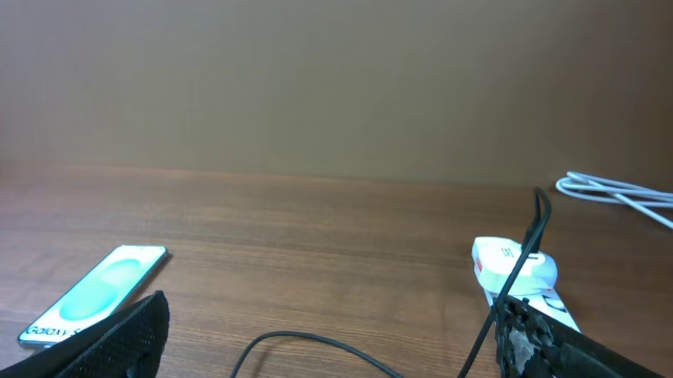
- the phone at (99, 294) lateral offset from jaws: 24 centimetres to the left
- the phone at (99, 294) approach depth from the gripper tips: 20 centimetres
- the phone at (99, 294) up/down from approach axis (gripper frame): 17 centimetres down
